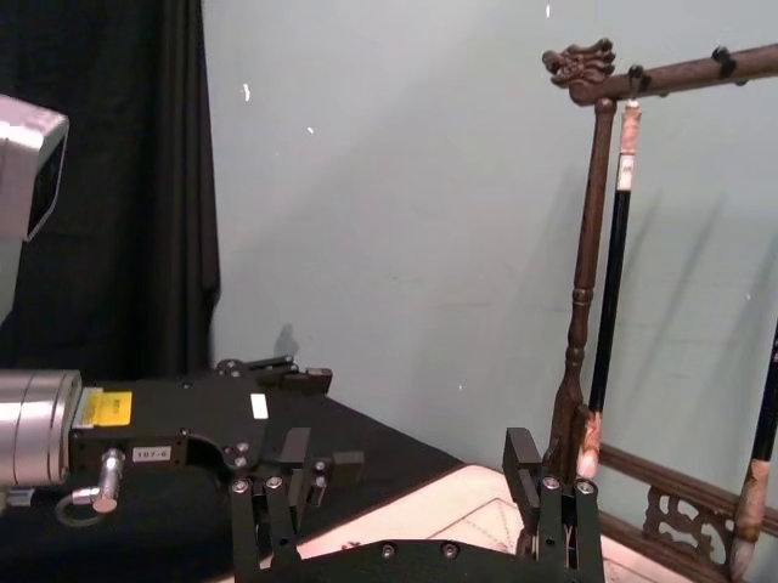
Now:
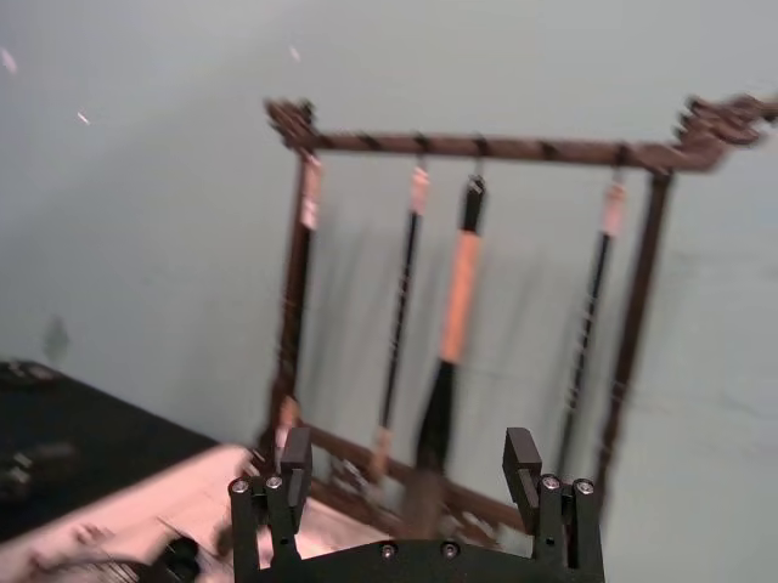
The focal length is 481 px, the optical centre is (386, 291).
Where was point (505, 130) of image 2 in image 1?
out of view
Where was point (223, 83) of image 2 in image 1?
[400, 30]
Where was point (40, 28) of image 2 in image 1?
[218, 20]
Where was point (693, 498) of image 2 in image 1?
out of view
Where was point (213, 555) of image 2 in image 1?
hidden
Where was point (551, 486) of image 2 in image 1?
on the gripper
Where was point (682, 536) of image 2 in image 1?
out of view
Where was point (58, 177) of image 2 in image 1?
[235, 160]
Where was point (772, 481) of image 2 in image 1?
out of view
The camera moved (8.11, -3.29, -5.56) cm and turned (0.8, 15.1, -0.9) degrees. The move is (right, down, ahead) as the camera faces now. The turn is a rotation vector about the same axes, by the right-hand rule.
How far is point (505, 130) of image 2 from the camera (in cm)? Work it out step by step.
Same point in image 1: out of view, so can't triangulate
Depth by eye ≈ 42.3 cm
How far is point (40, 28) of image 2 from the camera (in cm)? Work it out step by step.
Same point in image 1: (218, 20)
Lens distortion: small
With the camera's turn undone = (218, 20) rotated by (-0.8, -15.1, 0.9) degrees = (65, -13)
Disparity in y = -13 - 28 = -41 px
Pixels from centre = -13 - 291 = -304 px
Depth = (focal length * move down - pixels from centre * move ahead) / disparity = (481 * (-3.29) - (-304) * (-5.56)) / (-41) = (-1582.49 - 1690.24) / (-41) = -3272.73 / (-41) = 79.8 cm
